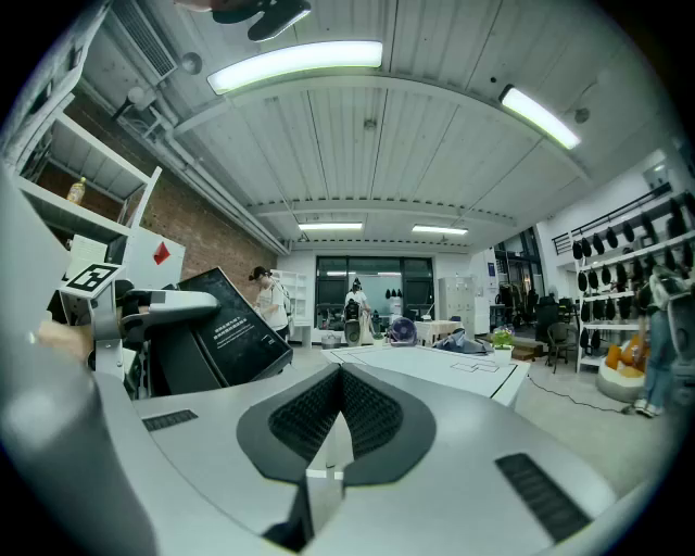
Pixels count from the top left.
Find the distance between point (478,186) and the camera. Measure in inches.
80.7 in
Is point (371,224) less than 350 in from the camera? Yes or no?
Yes
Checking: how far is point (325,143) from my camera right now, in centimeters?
166.7 cm
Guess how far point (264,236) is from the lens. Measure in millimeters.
3419 mm
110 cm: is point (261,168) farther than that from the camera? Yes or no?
Yes
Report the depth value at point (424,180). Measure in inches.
86.6 in
